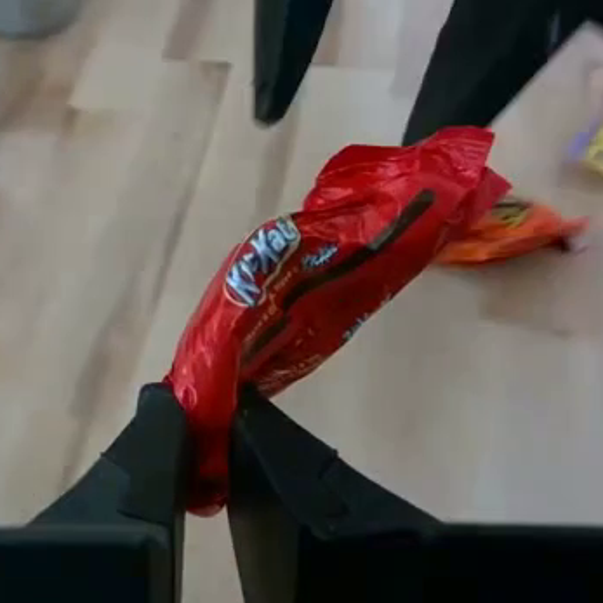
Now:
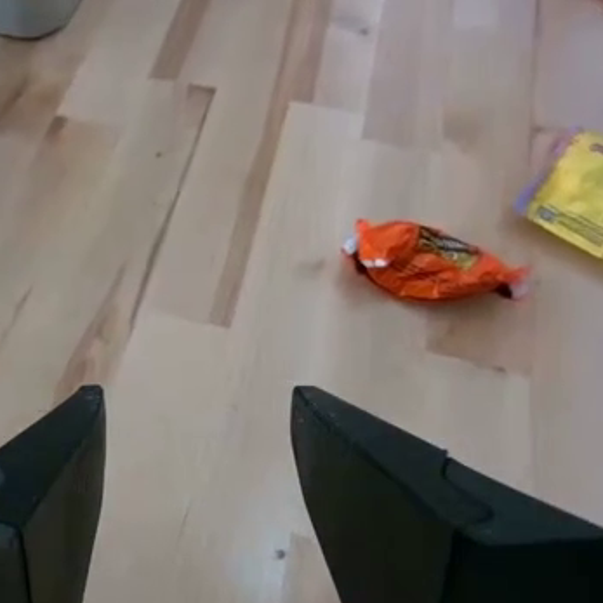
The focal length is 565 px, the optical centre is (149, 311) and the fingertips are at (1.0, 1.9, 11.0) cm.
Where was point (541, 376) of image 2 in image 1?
out of view
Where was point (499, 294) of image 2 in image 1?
[555, 249]
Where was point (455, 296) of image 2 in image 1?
[504, 255]
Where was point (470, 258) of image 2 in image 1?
[519, 213]
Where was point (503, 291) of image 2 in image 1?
[559, 245]
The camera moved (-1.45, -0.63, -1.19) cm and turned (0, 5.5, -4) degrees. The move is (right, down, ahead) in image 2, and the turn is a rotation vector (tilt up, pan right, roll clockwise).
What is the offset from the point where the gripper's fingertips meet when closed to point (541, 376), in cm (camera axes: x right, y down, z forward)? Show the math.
In image 1: out of view, so can't triangulate
Estimated depth ≈ 24.2 cm
Right of the camera ≈ 17.0 cm
Down from the camera ≈ 2.8 cm
From the fingertips = (right, down, depth) - fingertips = (17.0, 2.8, 24.2) - (1.0, 1.9, 11.0) = (16.0, 0.9, 13.2) cm
Between the fingers? no
